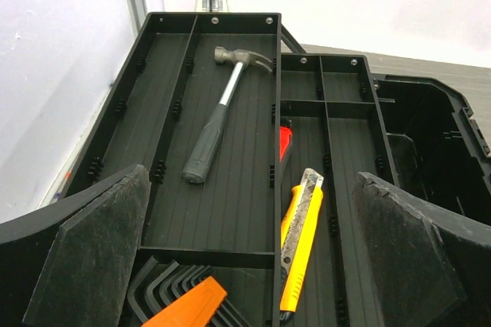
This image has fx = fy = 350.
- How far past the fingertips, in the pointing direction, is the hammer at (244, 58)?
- Approximately 20.9 cm.
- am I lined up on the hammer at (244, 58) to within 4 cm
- No.
